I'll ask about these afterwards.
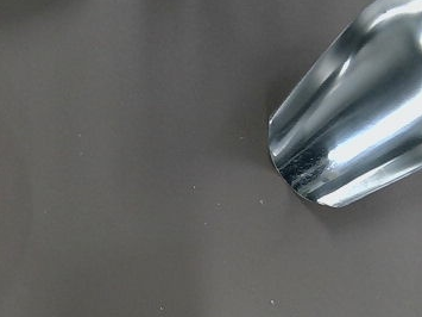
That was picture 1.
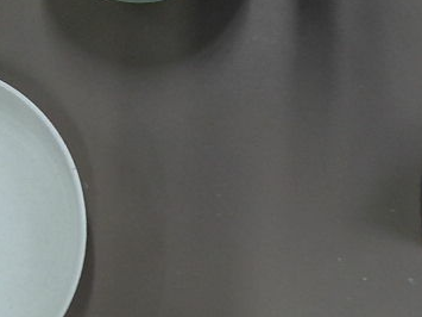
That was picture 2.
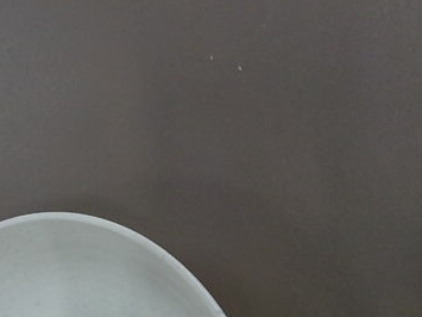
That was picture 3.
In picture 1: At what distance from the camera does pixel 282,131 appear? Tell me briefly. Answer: Pixel 282,131 sits 34.0 cm from the camera.
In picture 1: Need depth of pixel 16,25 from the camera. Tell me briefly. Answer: Pixel 16,25 lies at roughly 37.3 cm from the camera.
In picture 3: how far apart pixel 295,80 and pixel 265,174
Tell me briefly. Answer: From pixel 295,80 to pixel 265,174 it is 4.0 cm.
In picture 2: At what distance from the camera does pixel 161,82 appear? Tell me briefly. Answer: The image puts pixel 161,82 at a depth of 35.4 cm.
